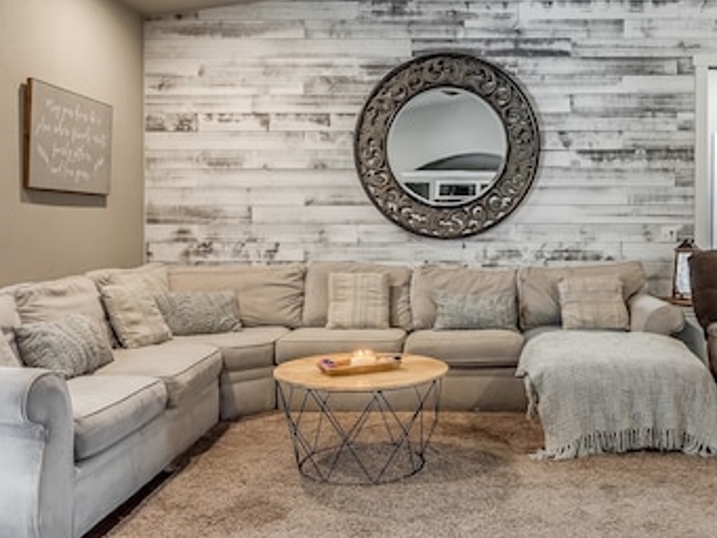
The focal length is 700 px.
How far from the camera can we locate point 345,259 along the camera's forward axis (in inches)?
205

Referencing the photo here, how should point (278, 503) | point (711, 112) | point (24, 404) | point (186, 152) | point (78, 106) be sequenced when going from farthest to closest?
point (711, 112)
point (186, 152)
point (78, 106)
point (278, 503)
point (24, 404)

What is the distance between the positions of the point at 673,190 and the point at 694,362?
76.6 inches

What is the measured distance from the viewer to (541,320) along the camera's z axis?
4.50 meters

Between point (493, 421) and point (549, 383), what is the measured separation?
0.72 meters

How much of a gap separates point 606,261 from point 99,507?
3559mm

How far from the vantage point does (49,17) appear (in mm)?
4233

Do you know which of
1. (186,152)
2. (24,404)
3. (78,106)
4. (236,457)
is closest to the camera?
(24,404)

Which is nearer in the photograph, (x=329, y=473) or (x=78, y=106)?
(x=329, y=473)

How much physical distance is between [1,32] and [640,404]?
3.72m

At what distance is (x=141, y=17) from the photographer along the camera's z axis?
210 inches

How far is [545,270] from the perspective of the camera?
4.63m

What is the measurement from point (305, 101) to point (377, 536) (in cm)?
344

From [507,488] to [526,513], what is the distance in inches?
10.2

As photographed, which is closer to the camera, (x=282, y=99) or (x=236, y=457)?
(x=236, y=457)

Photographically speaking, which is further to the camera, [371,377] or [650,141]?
[650,141]

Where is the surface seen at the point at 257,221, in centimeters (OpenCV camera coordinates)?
(-72, -36, 531)

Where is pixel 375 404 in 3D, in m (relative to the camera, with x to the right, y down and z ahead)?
(0.12, 0.80, 4.23)

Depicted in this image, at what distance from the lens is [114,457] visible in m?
2.83

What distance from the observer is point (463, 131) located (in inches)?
195

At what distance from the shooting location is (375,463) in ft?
10.8

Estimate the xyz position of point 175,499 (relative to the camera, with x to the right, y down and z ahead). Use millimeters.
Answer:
(-717, 919, 3002)

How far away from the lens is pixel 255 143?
17.2ft
